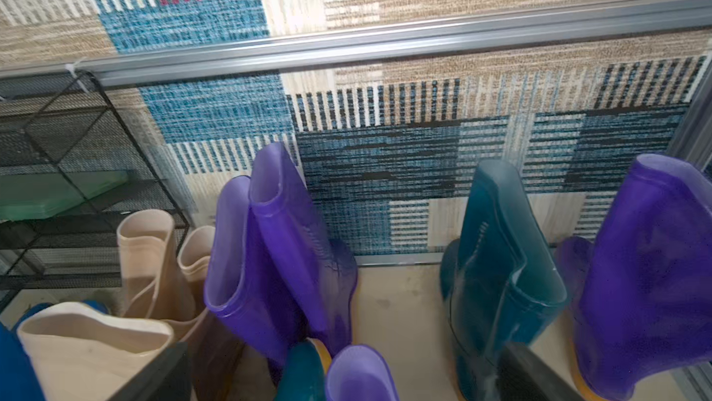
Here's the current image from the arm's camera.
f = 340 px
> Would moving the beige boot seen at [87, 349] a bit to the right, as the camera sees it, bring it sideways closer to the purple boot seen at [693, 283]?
yes
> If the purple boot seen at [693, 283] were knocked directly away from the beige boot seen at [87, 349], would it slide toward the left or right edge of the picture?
right
